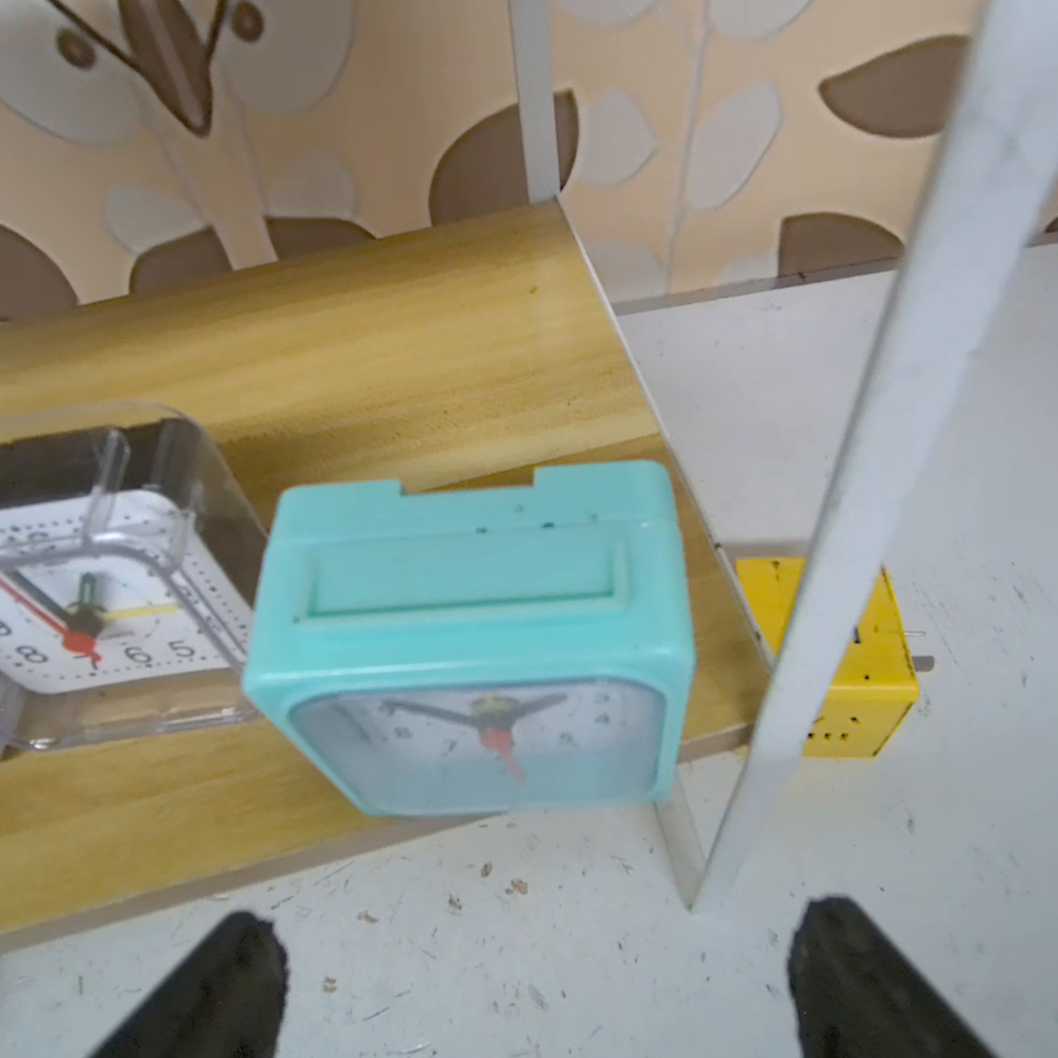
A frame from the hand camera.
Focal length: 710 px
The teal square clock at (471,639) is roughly 2.5 in across.
